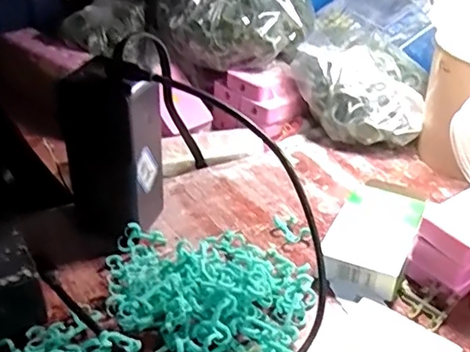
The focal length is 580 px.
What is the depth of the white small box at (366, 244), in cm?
45.2
